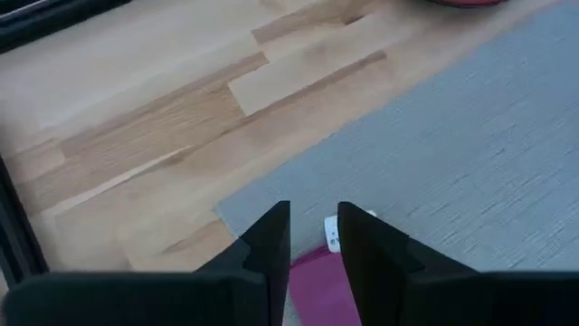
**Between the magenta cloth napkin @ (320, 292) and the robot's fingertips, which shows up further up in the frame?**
The robot's fingertips

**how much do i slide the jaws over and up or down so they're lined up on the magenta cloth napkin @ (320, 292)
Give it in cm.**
Right: 1.7 cm and down: 15.3 cm

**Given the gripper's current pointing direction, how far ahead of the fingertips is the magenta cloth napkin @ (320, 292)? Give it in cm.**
12.4 cm

